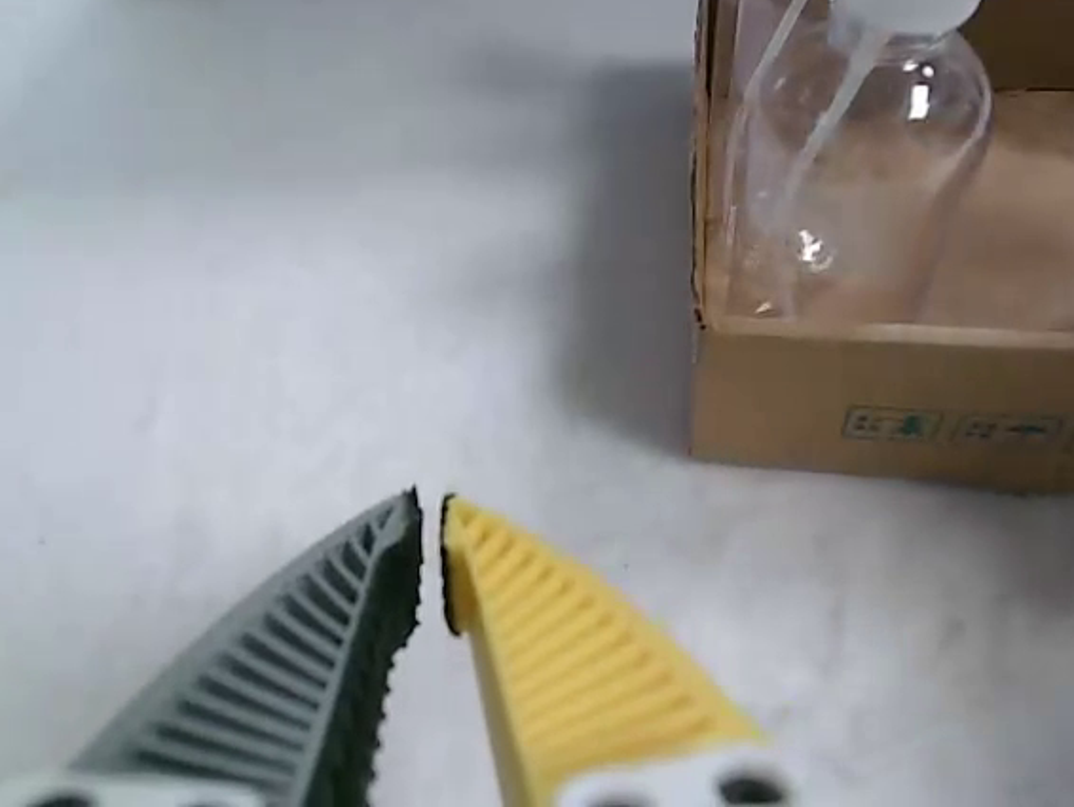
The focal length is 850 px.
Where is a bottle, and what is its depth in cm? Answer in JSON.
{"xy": [854, 156], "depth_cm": 16.2}
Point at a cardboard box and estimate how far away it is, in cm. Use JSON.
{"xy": [944, 403], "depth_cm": 17.7}
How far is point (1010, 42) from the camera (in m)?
0.26
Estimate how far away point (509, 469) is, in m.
0.22
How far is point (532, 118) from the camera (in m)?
0.31
